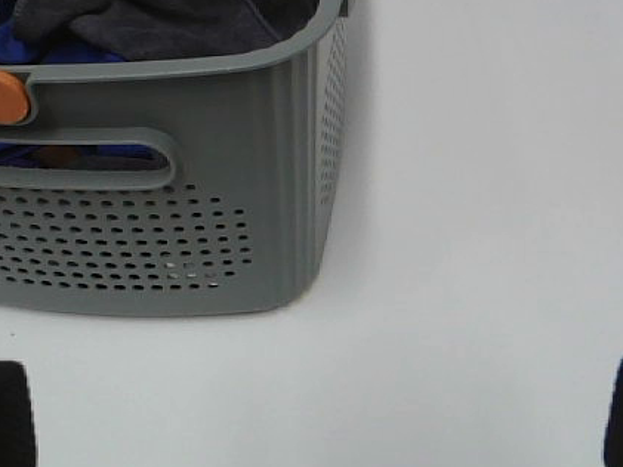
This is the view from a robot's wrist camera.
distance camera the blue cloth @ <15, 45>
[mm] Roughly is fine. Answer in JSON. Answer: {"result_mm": 498}
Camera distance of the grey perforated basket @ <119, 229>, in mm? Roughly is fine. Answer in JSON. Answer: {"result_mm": 366}
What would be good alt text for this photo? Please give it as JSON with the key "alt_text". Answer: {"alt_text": "A grey perforated basket holding dark and blue fabric on a white surface, with dark gripper tips at the lower edges."}
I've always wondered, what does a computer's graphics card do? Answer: It does the calculations needed to draw images and video on a screen.
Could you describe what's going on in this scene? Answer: A plastic container with rows of small holes stands on a plain white surface, holding dark and bright blue fabric. A rounded orange item shows at the left edge, and much of the surface is empty. Dark tips, likely the gripper's, show at the lower left and right edges.
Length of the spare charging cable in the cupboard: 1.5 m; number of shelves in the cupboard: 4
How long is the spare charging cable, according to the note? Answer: 1.5 m
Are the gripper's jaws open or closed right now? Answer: The gripper looks open, with its dark tips far apart at the two lower edges of the view.
